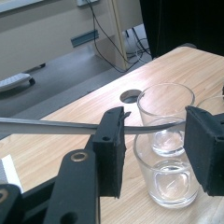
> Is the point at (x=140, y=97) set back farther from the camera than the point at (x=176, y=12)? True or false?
false
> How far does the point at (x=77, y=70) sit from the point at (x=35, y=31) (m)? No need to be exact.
0.7 m
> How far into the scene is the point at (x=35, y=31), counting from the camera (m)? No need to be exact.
1.3 m
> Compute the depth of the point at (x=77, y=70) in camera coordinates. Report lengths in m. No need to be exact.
2.0 m
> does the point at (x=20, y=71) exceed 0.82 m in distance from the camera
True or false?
true
